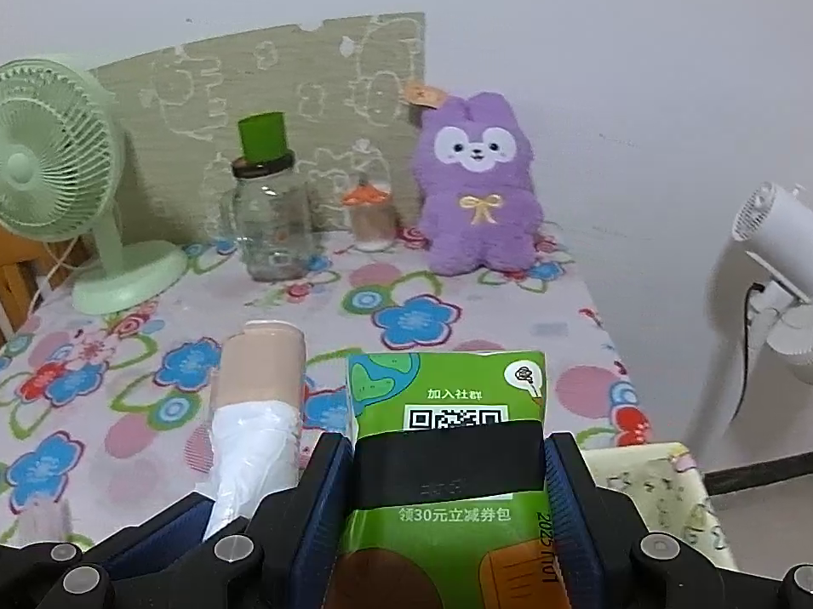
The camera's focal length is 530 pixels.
The true width of the purple plush bunny is one hundred twenty-one millimetres.
From the lens, the green desk fan is about three hundred eighty millimetres away.
The z-distance from the camera to the purple plush bunny is five hundred fifty-two millimetres.
